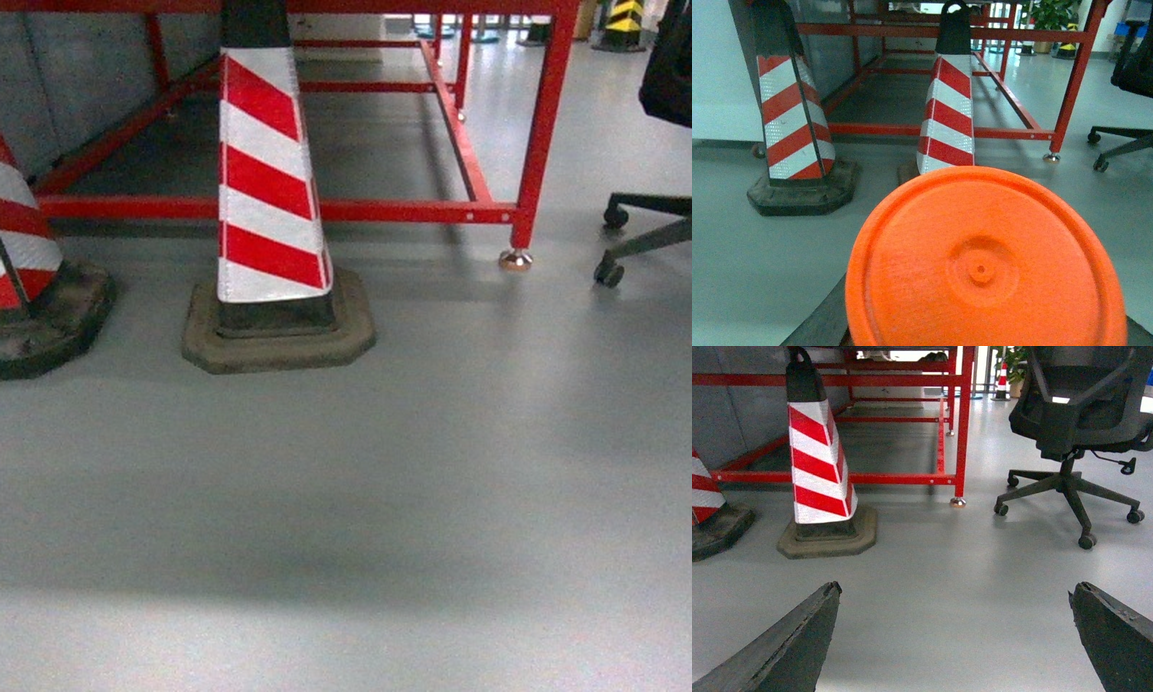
Give me the depth of the point at x=1088, y=25. Answer in millimetres. Just the number.
1081

Is the camera closer to the capacitor at x=987, y=267 than to the point at x=788, y=186?
yes

How far into the scene is the point at x=964, y=100, counting from the camera? Answer in millimetres. Just the number.
957

What's the depth of the point at x=941, y=155 in this frame? Answer in millimetres. Just the number.
1022

Tell me the distance between the capacitor at x=987, y=267 and the point at x=964, y=100. Answer in millimetres. Just the number.
938

the camera and the point at x=1142, y=73 less than 900 millimeters apart?
no

Looking at this photo, what's the depth of the point at x=797, y=194? Answer in millimetres. Just the number.
1002

